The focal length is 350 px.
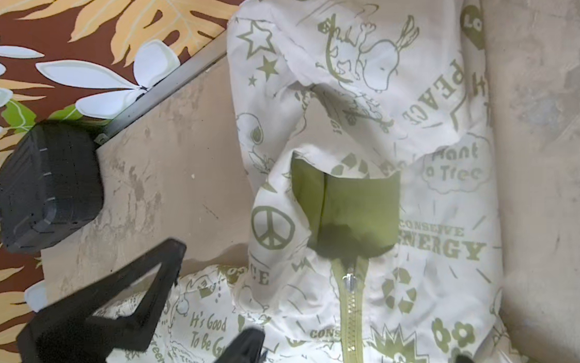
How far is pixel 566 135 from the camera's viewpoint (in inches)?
6.95

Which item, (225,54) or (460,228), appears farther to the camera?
(225,54)

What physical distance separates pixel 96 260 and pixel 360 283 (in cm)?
48.9

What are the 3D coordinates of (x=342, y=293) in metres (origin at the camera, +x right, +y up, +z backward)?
(0.042, -0.080, -0.263)

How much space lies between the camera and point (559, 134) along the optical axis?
17.9 centimetres

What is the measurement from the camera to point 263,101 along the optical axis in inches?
9.77

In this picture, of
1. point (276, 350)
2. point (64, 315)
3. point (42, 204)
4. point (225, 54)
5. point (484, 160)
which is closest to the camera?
point (484, 160)

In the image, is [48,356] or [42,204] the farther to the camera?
[42,204]

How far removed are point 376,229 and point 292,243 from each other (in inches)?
2.94

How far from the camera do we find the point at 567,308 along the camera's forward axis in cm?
18.0

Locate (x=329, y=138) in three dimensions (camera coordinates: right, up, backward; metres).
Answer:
(0.027, 0.025, -0.220)

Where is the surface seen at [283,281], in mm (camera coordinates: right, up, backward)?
(-2, -66, -252)

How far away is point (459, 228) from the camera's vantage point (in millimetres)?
196

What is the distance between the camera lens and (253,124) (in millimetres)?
256

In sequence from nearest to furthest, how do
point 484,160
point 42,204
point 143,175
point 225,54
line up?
1. point 484,160
2. point 225,54
3. point 143,175
4. point 42,204

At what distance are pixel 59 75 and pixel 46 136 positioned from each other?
12.7cm

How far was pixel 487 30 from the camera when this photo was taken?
0.203 meters

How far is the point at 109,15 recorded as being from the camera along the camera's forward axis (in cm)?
36.1

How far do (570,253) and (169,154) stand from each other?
414 mm

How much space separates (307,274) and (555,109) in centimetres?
19.2

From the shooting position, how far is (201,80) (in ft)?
1.318

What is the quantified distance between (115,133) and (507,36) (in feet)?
1.787

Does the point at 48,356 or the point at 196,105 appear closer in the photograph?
the point at 48,356
